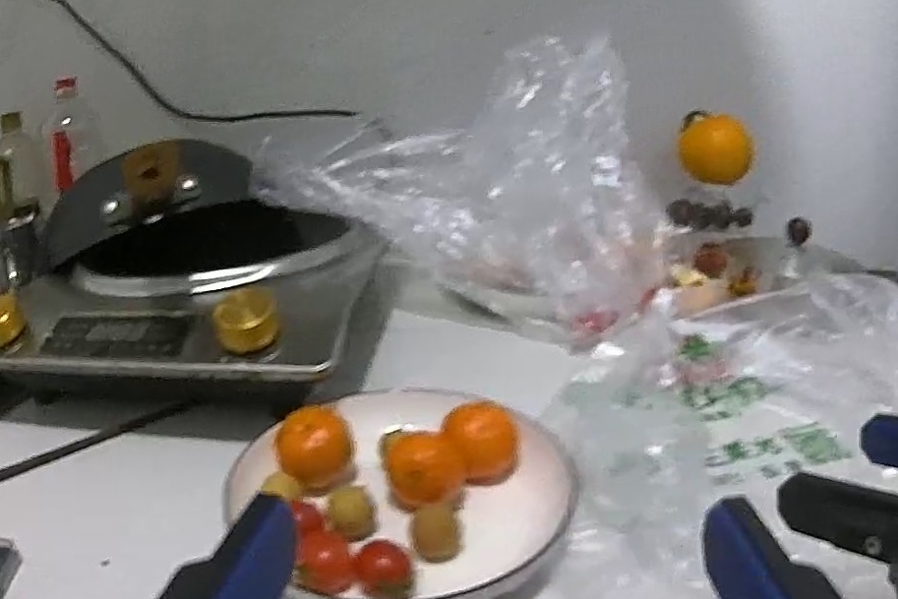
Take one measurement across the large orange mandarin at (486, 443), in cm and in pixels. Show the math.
Physical size ≈ 4.6 cm
Endpoints: (465, 404), (505, 477)
Size in the image = √((505 - 465)² + (477 - 404)²) = 83 px
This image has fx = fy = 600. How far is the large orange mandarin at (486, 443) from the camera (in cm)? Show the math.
Depth = focal length · physical size / size in the image = 600 · 4.6 / 83 = 33.3 cm
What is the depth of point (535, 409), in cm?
42.6
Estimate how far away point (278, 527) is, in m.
0.10
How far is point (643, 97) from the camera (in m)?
0.76
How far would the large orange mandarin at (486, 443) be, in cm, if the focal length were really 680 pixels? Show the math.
Depth = focal length · physical size / size in the image = 680 · 4.6 / 83 = 37.7 cm
